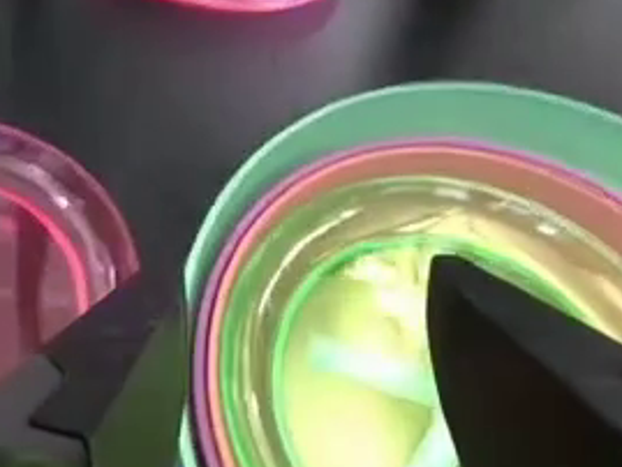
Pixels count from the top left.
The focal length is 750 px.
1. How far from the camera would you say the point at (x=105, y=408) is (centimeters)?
6.3 centimeters
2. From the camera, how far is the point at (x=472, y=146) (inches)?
11.7 inches
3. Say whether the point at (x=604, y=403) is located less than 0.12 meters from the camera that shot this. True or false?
True
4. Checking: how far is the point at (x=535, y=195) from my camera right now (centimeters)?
29.7 centimeters
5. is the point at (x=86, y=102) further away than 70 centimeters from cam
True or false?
False
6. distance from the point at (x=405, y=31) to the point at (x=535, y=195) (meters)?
0.152 meters
